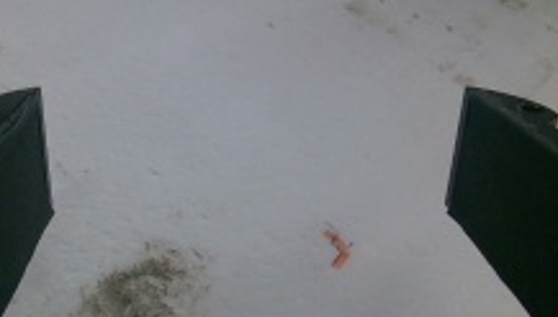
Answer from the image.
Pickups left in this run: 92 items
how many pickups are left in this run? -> 92 items
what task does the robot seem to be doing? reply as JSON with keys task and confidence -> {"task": "approaching a small item on the ground, likely to pick it up", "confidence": "medium"}
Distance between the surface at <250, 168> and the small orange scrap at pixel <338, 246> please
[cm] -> I get 3.3 cm.
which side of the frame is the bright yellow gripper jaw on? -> No yellow jaw; they're dark, one on each side.
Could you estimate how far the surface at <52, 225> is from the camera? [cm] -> 14.2 cm, roughly.
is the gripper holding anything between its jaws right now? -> No, nothing held.
